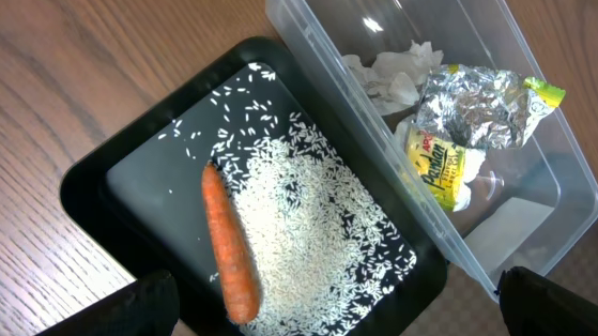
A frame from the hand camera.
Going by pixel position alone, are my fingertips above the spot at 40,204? No.
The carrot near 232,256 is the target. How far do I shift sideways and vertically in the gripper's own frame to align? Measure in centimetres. Move the gripper 8cm left and 11cm down.
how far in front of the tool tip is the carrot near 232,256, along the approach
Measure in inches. Roughly 6in.
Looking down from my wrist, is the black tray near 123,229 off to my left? yes
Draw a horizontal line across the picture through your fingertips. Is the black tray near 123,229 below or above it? The black tray near 123,229 appears above the fingertips in the picture.
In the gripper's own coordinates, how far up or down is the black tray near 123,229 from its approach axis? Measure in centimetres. Move the gripper 9cm down.
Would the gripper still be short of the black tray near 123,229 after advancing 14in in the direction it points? no
